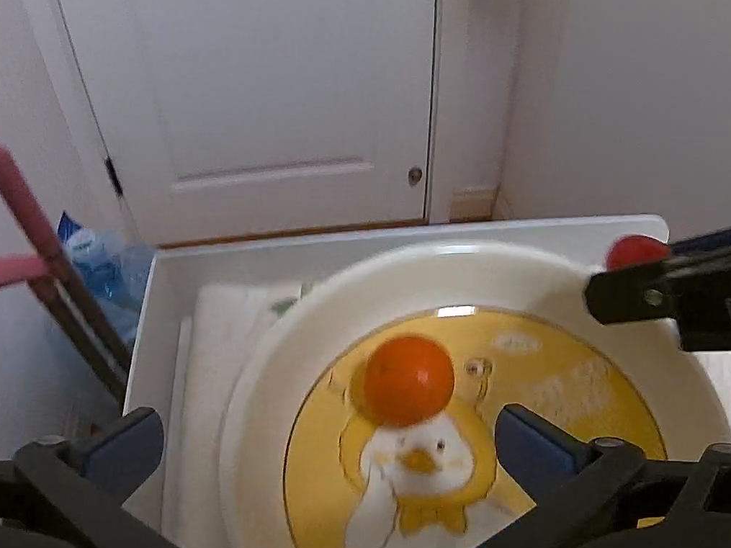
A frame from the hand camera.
Looking at the picture, what's the actual width of the orange in centimeters? Roughly is fine. Reply in plain English.
Answer:
The real width of the orange is roughly 4 cm.
How far back from the lens is the white panelled door in centimeters? Roughly is fine. Reply in plain English.
Answer:
From the viewpoint of this photo, the white panelled door is 95 cm away.
Tell me how far into the scene the white tray sits, measured from the camera. (Unit: centimeters) Roughly is fine. Reply in plain English.
Answer:
The depth at the white tray is 23 cm.
Find which of the orange and the cream plate lies farther from the camera. Reply in plain English.
Answer:
Depth comparison of the orange and the cream plate: the farther is the cream plate.
